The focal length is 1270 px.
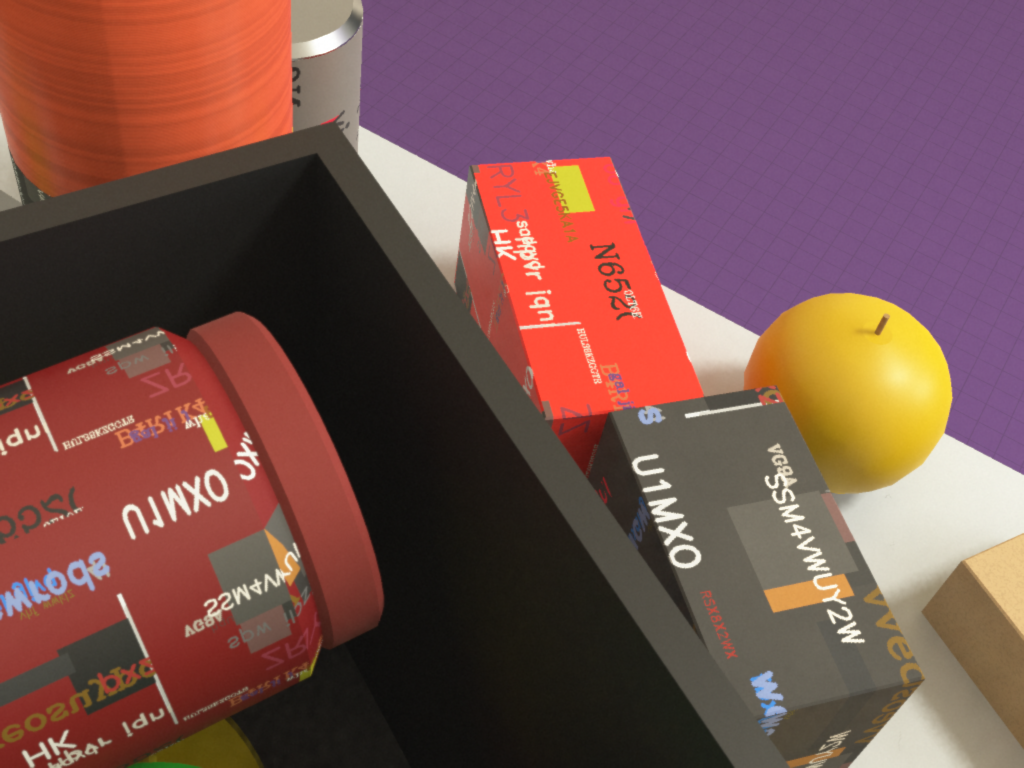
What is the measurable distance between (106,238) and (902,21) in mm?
2008

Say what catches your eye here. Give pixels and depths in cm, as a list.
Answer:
- jar (167, 544): 24.1 cm

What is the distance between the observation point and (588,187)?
0.531 metres

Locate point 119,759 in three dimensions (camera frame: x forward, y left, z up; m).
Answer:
(0.255, 0.079, -0.076)

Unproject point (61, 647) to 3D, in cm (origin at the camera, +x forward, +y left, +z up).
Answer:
(23.4, 8.3, -4.9)

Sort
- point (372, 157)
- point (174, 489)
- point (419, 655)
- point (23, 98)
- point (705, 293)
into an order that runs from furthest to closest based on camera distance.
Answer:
point (705, 293), point (372, 157), point (419, 655), point (23, 98), point (174, 489)

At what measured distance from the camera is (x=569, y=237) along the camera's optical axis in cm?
51.1

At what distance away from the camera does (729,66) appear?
1.944m

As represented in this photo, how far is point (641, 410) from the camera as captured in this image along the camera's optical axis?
455 millimetres

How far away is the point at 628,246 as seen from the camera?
20.15 inches

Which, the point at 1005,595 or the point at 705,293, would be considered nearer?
the point at 1005,595

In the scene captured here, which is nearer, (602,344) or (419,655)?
(419,655)

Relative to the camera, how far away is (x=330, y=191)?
311 millimetres

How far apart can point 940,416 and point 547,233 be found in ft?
0.562

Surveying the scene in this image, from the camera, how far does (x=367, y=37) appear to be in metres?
1.878

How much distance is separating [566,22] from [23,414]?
181.2 cm

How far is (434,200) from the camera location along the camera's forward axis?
0.620 m

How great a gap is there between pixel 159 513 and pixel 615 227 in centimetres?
31.0
